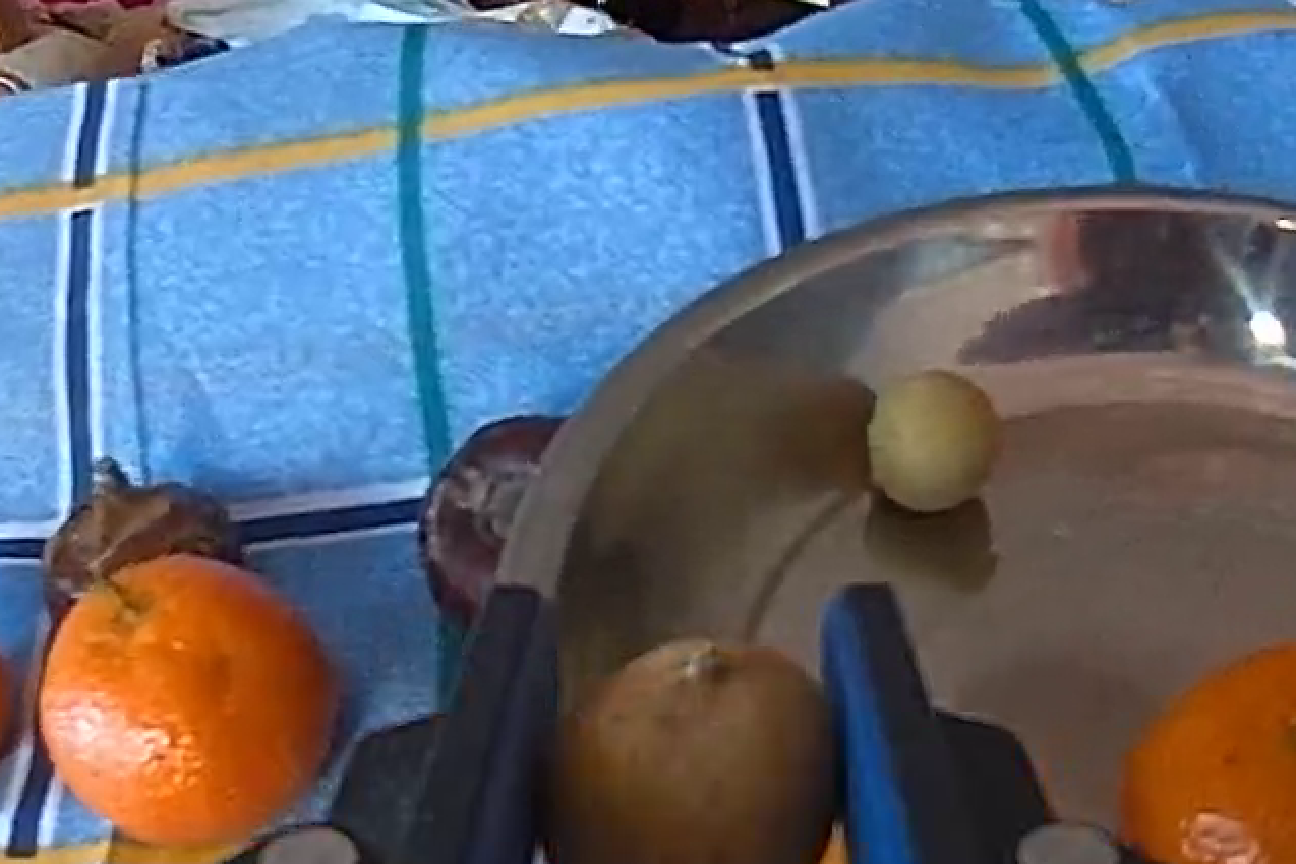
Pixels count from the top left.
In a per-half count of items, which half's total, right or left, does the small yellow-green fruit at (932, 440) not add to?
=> left
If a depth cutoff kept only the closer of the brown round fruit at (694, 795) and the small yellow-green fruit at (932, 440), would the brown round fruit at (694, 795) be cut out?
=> no
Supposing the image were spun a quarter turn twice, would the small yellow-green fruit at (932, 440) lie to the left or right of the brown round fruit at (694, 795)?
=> left
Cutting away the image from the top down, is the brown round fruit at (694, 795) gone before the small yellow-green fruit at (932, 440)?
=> no
